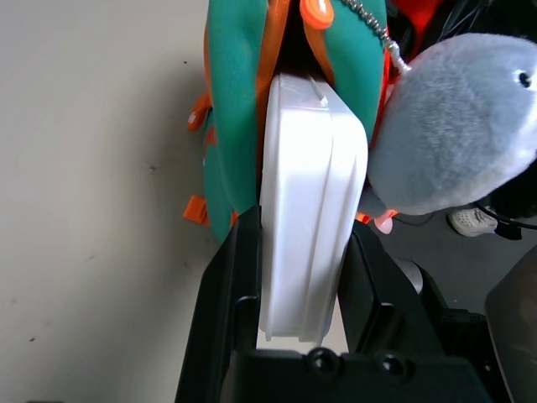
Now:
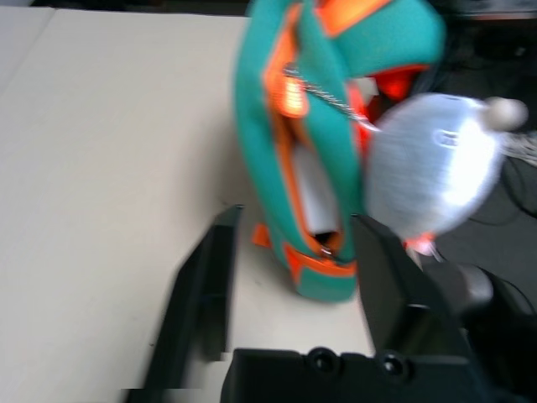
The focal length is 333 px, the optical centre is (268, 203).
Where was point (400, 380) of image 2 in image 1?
on the gripper
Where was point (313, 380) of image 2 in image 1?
on the gripper
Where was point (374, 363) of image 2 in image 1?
on the gripper
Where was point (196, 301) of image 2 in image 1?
on the gripper
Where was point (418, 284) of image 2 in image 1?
on the gripper
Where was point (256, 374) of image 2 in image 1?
on the gripper
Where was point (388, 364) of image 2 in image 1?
on the gripper
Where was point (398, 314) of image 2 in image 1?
on the gripper
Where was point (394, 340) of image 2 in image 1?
on the gripper
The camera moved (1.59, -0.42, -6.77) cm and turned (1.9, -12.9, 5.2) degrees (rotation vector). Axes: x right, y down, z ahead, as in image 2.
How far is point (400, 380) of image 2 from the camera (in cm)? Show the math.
In image 1: it moves with the camera, so can't triangulate
Estimated depth ≈ 5.8 cm
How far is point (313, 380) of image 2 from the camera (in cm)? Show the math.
In image 1: it moves with the camera, so can't triangulate
Estimated depth ≈ 5.7 cm
